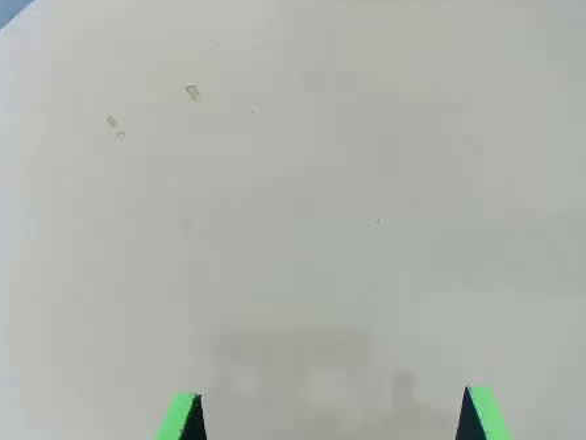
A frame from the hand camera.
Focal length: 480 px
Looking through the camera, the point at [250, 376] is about 24.6 centimeters away.
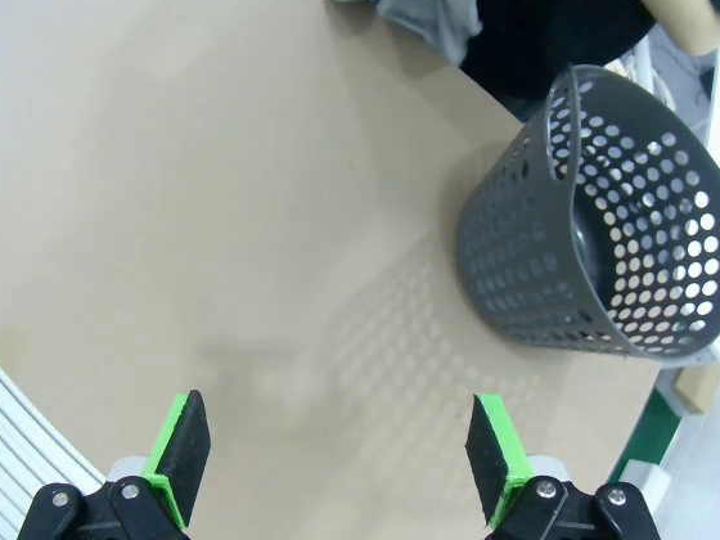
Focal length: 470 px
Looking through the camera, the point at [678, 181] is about 35.8 centimeters away.
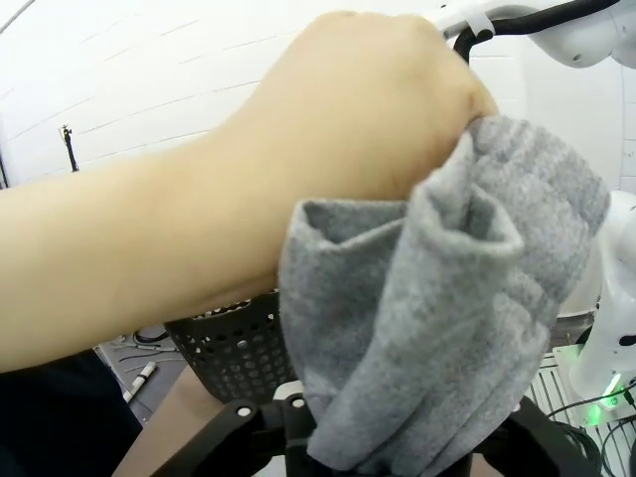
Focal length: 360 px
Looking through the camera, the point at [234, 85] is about 153.8 centimeters away.
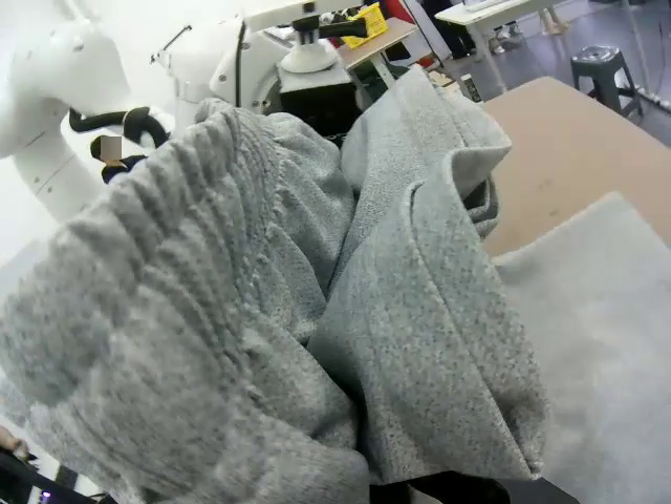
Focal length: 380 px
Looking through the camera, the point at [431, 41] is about 354.0 centimeters away.
